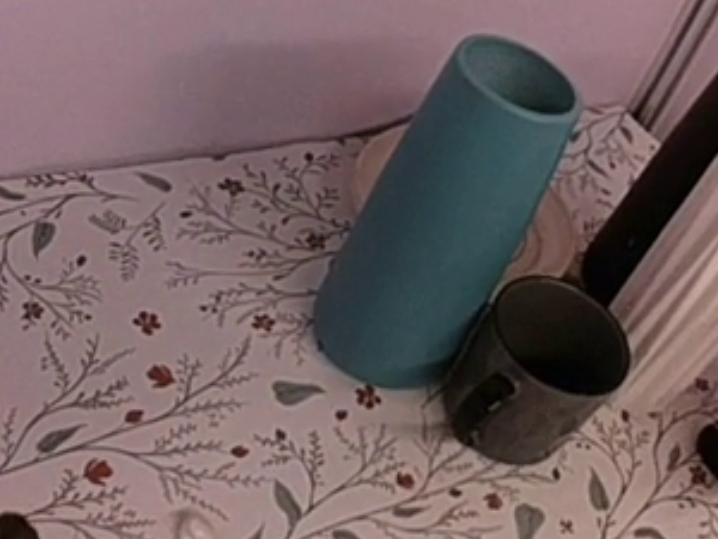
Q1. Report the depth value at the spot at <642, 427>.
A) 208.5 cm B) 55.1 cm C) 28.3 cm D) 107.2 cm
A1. B)

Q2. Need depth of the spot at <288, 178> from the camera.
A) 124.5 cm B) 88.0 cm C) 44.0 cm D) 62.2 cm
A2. D)

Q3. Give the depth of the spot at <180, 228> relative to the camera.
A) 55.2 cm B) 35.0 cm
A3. A)

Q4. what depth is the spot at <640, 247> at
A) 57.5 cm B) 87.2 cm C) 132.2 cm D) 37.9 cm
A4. A)

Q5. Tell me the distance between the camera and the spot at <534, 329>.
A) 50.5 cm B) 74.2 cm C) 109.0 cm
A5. A)

